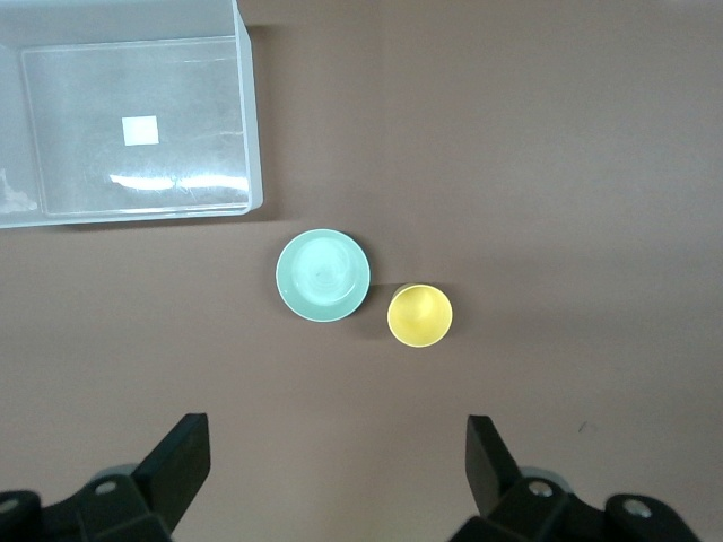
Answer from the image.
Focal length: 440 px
Question: How far is the cup seen at [420, 309] from where the fingertips are, in centimetres?
Answer: Close to 41.6 cm.

Question: Would the mint-green bowl seen at [322, 268] remain out ahead of the end effector after it moves 70 cm forward? Return a boolean.
Answer: False

Question: I'm trying to aim at the mint-green bowl seen at [322, 268] — tell me the sideways and up/down shift. I need it in centimetres.
Answer: You'd go 4.8 cm left and 3.4 cm up.

